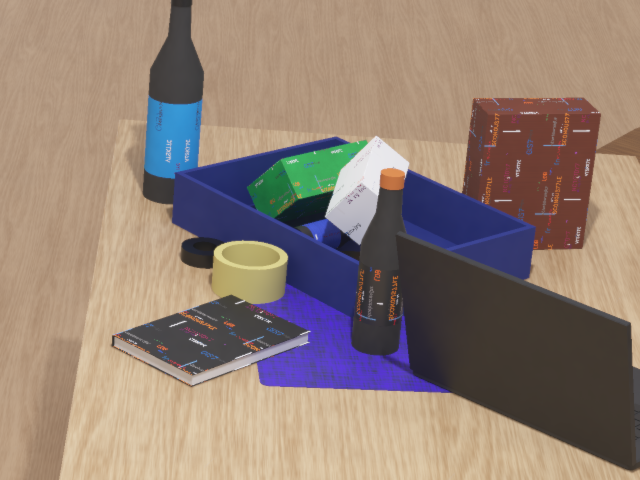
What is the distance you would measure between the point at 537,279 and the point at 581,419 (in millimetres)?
514

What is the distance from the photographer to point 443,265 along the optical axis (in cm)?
265.7

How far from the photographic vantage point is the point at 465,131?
5.716m

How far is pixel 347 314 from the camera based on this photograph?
2.951 metres

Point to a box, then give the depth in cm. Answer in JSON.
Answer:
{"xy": [302, 182], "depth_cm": 314.8}

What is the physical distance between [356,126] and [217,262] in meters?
2.743

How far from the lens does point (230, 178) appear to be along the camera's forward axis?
3.228 m

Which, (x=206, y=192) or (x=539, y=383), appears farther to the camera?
(x=206, y=192)

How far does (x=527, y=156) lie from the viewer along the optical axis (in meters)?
3.156

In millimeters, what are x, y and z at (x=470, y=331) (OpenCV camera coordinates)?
(175, 107, 2684)

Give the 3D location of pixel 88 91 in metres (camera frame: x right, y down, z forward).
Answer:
(-0.578, -0.371, 5.754)

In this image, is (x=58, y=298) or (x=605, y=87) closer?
(x=58, y=298)

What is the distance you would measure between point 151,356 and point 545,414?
47.7 cm

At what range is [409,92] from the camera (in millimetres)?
5963

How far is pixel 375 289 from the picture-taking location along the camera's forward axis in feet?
9.234

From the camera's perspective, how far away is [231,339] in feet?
9.241

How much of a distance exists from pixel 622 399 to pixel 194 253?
72.0 centimetres

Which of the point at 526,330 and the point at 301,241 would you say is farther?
the point at 301,241
